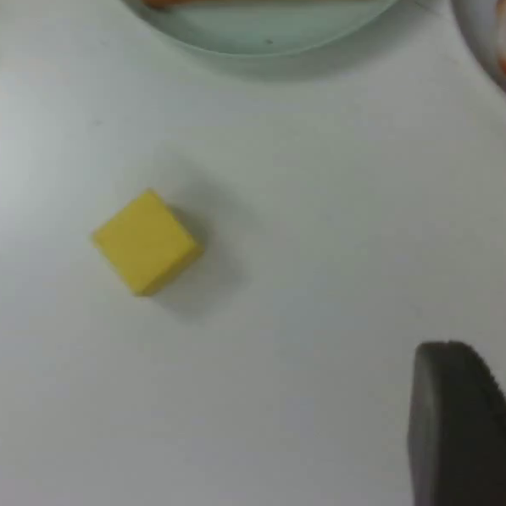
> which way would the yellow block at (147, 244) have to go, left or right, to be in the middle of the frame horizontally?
right
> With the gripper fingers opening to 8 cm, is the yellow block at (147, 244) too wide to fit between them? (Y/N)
N
